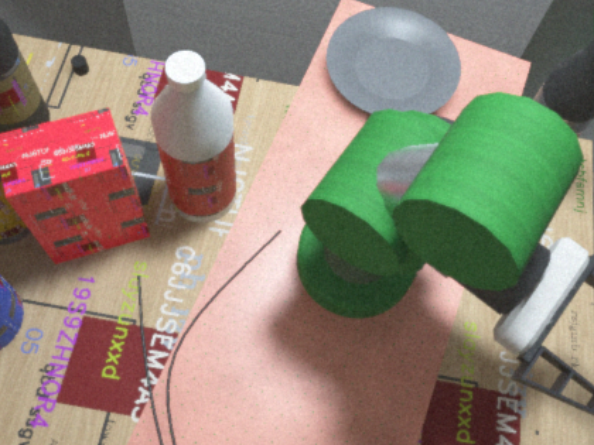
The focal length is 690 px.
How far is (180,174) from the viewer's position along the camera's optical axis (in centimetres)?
62.8

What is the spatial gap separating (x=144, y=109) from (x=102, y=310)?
0.759 ft

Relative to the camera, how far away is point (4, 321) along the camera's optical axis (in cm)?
62.8

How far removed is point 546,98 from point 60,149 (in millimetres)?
452

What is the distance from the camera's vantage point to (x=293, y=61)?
4.413ft

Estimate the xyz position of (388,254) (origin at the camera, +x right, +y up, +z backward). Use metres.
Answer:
(0.070, -0.025, -0.526)

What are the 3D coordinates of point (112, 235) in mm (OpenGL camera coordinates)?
(-179, -12, -680)

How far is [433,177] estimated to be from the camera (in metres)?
0.440

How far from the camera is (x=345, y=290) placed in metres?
0.665

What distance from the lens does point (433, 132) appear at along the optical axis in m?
0.537

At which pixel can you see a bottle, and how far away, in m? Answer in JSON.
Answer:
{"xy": [195, 140], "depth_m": 0.576}

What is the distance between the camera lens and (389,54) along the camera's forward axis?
2.684 ft

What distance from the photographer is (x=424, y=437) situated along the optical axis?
65.0cm

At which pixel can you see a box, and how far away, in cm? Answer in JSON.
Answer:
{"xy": [72, 185], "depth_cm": 57.3}
